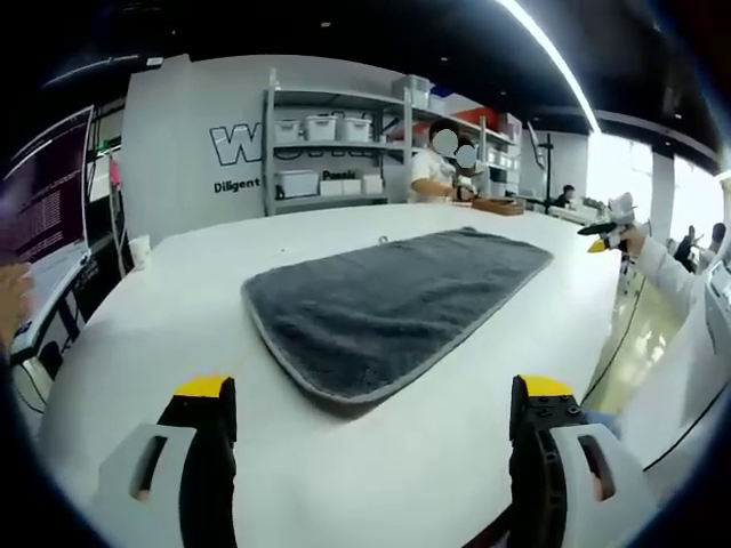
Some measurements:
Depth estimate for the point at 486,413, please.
163 millimetres
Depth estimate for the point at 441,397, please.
186 millimetres
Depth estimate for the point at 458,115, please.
3493 millimetres
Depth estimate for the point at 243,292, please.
345 millimetres
